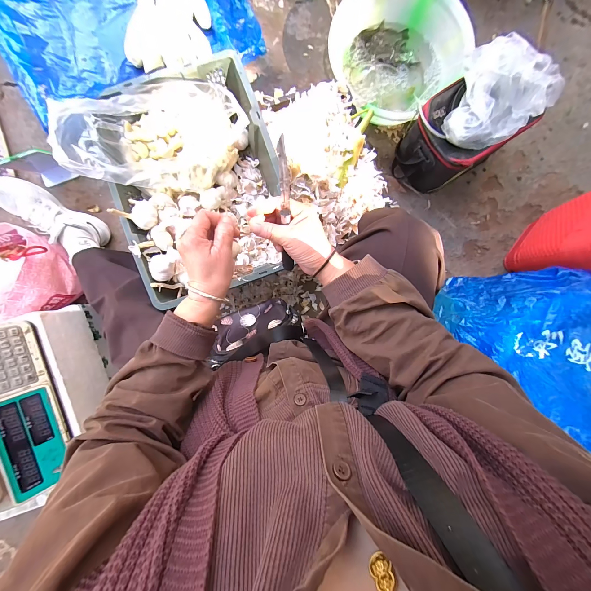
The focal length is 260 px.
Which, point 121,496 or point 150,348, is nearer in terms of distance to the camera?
point 121,496

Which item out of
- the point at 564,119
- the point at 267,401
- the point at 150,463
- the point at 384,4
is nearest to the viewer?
the point at 150,463

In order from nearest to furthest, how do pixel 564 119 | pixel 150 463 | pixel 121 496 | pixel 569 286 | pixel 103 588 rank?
pixel 103 588, pixel 121 496, pixel 150 463, pixel 569 286, pixel 564 119

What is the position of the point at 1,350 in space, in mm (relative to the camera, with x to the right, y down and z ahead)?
(-567, 106, 497)

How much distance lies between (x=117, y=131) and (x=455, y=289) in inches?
33.79

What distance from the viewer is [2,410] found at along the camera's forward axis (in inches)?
18.82

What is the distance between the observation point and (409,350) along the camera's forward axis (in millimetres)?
299

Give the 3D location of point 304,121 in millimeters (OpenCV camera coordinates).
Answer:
(23, -442, 657)

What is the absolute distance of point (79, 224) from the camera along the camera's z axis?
0.70 metres

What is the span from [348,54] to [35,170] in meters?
1.04

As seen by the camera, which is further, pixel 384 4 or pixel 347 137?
pixel 384 4

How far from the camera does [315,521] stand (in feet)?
0.51

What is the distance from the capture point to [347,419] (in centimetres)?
20.4

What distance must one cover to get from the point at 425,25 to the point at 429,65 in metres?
0.10

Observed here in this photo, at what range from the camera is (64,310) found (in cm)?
62.1

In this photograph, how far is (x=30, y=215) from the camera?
652 millimetres

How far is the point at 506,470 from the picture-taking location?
6.60 inches

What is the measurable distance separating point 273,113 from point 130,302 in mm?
563

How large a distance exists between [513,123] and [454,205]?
23.9 centimetres

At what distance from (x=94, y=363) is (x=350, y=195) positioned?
2.517 ft

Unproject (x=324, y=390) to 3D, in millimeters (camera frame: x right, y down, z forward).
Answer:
(33, 111, 299)

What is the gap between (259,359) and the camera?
392 millimetres

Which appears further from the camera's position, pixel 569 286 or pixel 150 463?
pixel 569 286
